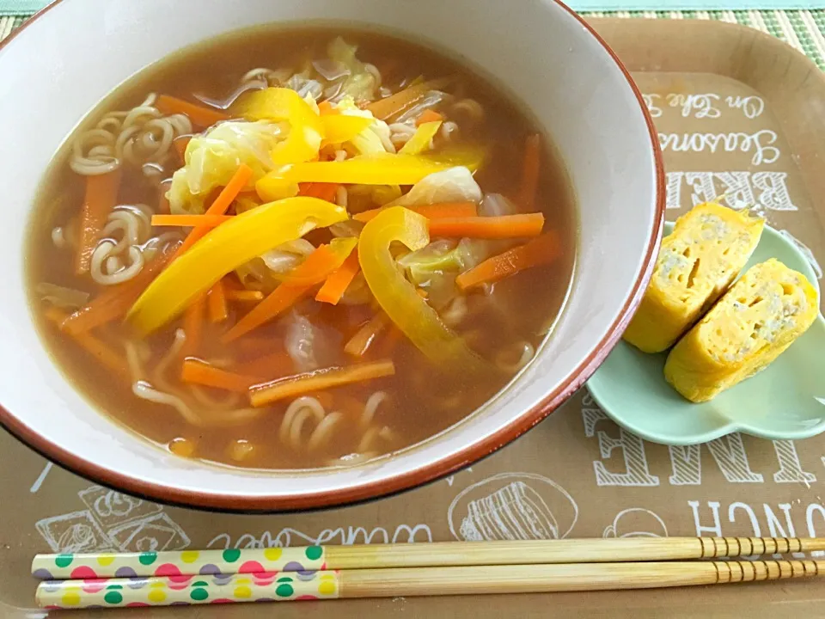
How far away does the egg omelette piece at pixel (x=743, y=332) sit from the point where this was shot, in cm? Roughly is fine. around 27 cm
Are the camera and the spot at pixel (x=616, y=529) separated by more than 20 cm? yes
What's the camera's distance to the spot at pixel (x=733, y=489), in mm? around 266 mm
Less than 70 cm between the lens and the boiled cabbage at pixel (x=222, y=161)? yes
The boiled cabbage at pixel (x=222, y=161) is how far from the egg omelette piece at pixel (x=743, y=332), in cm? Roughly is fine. around 15 cm
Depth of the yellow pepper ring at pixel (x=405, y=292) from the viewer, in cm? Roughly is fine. around 26 cm
